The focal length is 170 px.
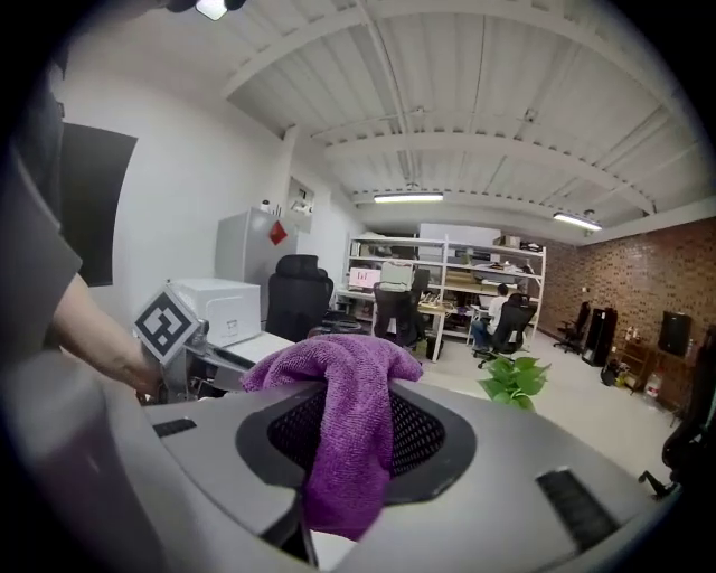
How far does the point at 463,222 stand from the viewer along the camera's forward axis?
3.170 meters

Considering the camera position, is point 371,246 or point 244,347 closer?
point 244,347

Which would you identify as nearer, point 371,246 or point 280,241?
point 280,241

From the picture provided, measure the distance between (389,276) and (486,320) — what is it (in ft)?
6.268

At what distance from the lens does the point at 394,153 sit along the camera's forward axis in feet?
6.683

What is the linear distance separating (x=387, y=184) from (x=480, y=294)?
2708 millimetres

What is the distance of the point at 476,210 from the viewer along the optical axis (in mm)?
2936

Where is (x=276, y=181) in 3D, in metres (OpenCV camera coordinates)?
(-0.919, -1.214, 1.600)

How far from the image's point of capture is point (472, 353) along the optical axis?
2406 millimetres

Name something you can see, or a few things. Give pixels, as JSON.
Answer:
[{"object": "cloth", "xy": [341, 425]}]

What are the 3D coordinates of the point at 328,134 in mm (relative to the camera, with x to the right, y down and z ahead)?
(-403, -2046, 1750)

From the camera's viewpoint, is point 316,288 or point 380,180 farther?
point 380,180

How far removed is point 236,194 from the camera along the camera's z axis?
49.84 inches

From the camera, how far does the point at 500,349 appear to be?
1.783 meters

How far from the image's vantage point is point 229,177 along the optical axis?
1.154 meters

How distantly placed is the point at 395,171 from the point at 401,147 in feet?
2.857

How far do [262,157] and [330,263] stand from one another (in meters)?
1.885

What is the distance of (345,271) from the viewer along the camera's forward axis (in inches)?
137.70
